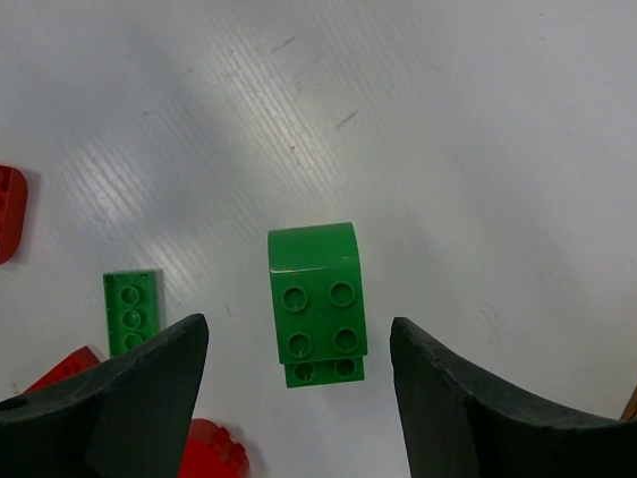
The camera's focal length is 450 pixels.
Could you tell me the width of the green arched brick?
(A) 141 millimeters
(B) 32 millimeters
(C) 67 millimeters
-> B
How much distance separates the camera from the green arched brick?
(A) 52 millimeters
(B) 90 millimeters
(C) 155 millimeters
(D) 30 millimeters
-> C
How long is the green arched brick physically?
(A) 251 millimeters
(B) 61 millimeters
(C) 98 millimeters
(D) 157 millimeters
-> B
